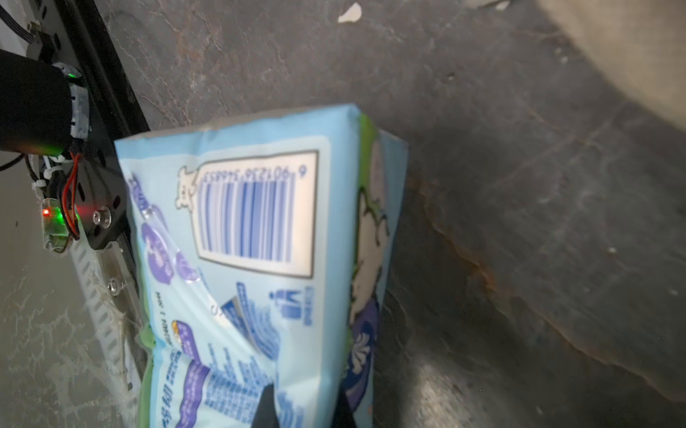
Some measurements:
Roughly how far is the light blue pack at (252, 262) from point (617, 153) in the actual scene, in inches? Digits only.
4.4

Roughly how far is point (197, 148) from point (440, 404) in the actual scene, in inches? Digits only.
4.9

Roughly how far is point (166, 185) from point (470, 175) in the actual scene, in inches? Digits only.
4.1

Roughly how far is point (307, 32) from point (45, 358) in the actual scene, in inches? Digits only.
14.7

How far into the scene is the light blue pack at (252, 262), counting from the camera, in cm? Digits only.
6.8

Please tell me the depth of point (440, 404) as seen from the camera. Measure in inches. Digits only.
4.8

